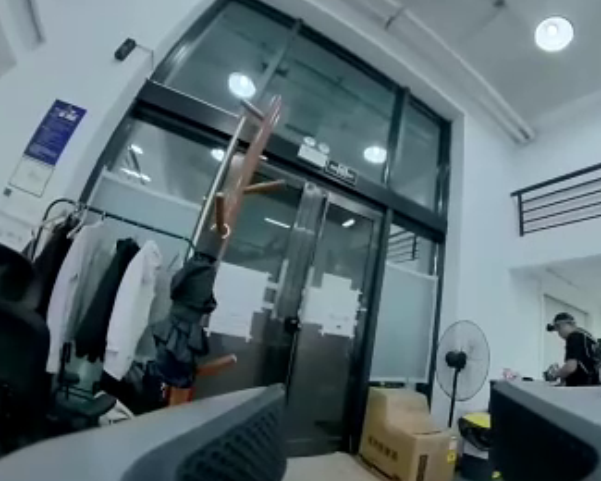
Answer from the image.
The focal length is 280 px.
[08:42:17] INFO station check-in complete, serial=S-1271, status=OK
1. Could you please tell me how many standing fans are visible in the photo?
There is one standing fan visible.
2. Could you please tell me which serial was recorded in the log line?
The recorded serial was S-1271.
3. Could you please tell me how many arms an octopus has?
Eight arms
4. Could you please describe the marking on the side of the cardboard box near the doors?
The box has a row of dark printed characters on its side.
5. Checking: how far is the spot at (189, 322) from my camera right now?
Approx. 0.45 m
6. How far is the surface at (400, 95) from where the picture was taken?
Approx. 3.28 m
7. Camera distance of the stand at (239, 182)?
Approx. 0.63 m
8. Checking: how far is the surface at (239, 119) from my camera right now?
Approx. 2.35 m
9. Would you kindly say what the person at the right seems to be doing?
The person seems to be looking down and working on something with their hands.
